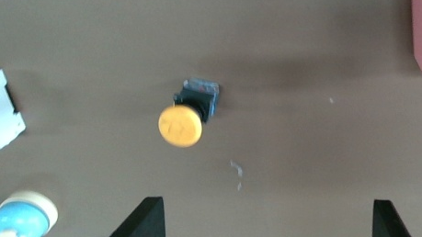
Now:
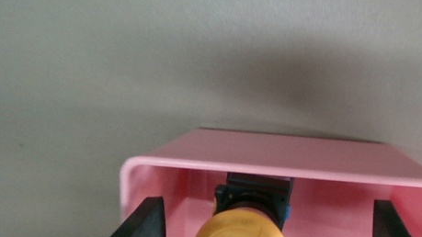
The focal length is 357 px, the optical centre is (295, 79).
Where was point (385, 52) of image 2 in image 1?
out of view
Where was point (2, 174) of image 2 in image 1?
[299, 27]
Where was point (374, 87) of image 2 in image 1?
out of view
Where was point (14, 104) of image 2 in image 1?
out of view
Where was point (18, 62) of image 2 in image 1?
out of view
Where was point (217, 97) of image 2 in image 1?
out of view
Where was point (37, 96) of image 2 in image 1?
out of view
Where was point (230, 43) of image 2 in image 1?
out of view
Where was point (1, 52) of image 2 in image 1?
out of view
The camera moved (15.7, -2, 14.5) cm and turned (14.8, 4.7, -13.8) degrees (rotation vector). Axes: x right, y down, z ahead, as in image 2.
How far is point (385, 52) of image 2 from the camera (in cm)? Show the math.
Match in image 1: out of view, so can't triangulate
Depth by eye: about 21.3 cm
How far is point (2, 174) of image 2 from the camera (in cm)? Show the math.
Match in image 1: (299, 27)
Lens distortion: small
Without the rotation = (299, 27) rotated by (-14.8, -4.7, 13.8) degrees = (271, 118)
Shift in x = 271 - 2 = 269 px
Pixels from centre = 271 - 295 = -24 px
Depth = (focal length * move right - pixels from centre * move ahead) / shift = (357 * 15.7 - (-24) * 14.5) / 269 = (5604.9 - (-348)) / 269 = 5952.9 / 269 = 22.1 cm
